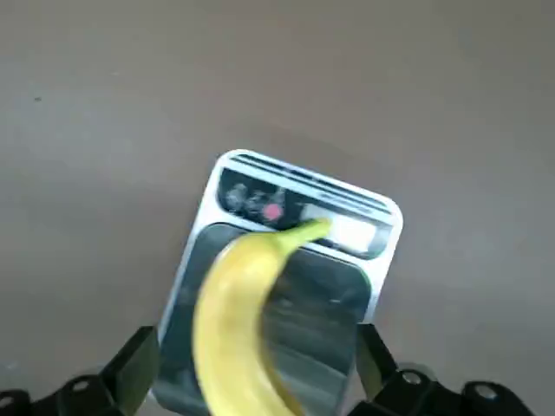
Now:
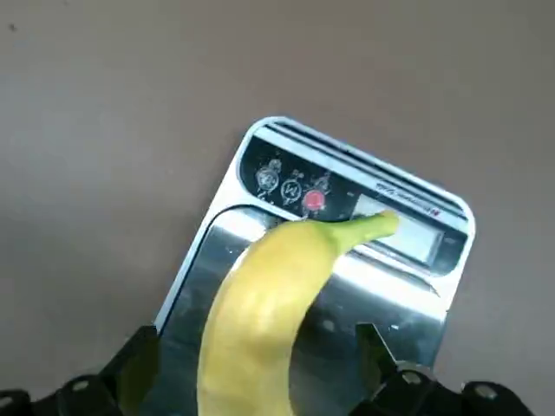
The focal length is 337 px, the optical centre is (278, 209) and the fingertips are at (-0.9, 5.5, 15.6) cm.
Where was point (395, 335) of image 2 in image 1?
[337, 307]
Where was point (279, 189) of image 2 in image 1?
[245, 205]
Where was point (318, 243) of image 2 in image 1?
[265, 249]
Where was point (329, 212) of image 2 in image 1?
[283, 219]
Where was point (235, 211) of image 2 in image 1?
[213, 227]
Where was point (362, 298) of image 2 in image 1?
[309, 281]
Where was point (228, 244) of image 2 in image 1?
[210, 250]
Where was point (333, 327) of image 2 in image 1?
[289, 303]
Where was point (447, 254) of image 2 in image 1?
[377, 241]
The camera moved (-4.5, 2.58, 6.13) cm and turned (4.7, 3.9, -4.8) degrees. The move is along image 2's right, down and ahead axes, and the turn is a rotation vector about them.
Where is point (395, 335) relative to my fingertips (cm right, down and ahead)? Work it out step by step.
In image 1: (337, 307)
Lens distortion: small
Without the rotation = (337, 307) rotated by (-4.7, -3.9, 4.8) degrees = (305, 341)
Shift in x = 305 − 395 = -90 px
Pixels from centre = 305 − 278 = 27 px
Depth = (focal length × move right − pixels from centre × move ahead) ÷ shift = (337 × (-4.5) − 27 × 6.13) ÷ (-90) = (-1516.5 − 165.51) ÷ (-90) = -1682.01 ÷ (-90) = 18.7 cm
Right of the camera = (x − centre x) × depth ÷ focal length = (395 − 278) × 18.7 ÷ 337 = 6.5 cm
Down from the camera = (y − centre y) × depth ÷ focal length = (335 − 209) × 18.7 ÷ 337 = 7.0 cm
Offset = (right, down, depth) − fingertips = (6.5, 7.0, 18.7) − (-0.9, 5.5, 15.6) = (7.4, 1.5, 3.1) cm
Would the fingertips close on that exact spot? no
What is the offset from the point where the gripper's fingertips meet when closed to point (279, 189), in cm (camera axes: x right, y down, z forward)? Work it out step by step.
In image 1: (245, 205)
Lens distortion: small
Without the rotation = (245, 205) rotated by (-4.7, -3.9, 4.8) degrees = (221, 229)
Shift in x = 221 − 279 = -58 px
Pixels from centre = 221 − 278 = -57 px
Depth = (focal length × move right − pixels from centre × move ahead) ÷ shift = (337 × (-4.5) − (-57) × 6.13) ÷ (-58) = (-1516.5 − (-349.41)) ÷ (-58) = -1167.09 ÷ (-58) = 20.1 cm
Right of the camera = (x − centre x) × depth ÷ focal length = (279 − 278) × 20.1 ÷ 337 = 0.1 cm
Down from the camera = (y − centre y) × depth ÷ focal length = (189 − 209) × 20.1 ÷ 337 = -1.2 cm
Offset = (right, down, depth) − fingertips = (0.1, -1.2, 20.1) − (-0.9, 5.5, 15.6) = (1.0, -6.7, 4.5) cm
Would the fingertips close on that exact spot? no
